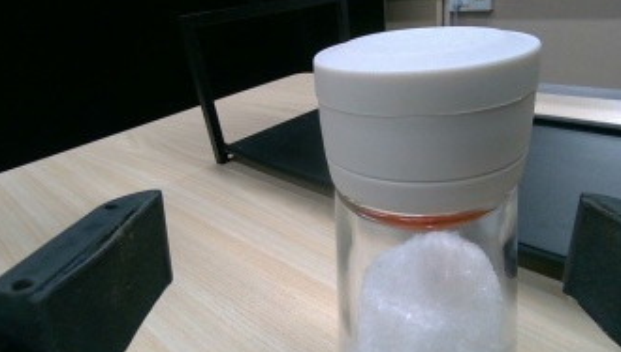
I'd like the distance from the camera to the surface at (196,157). 42.1 centimetres.
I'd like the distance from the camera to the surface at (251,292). 22.5 centimetres.
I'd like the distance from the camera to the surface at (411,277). 10.6 centimetres.
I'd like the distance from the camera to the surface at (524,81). 8.6 centimetres.
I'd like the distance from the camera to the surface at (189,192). 34.9 centimetres.
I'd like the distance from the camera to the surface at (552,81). 145.0 centimetres.
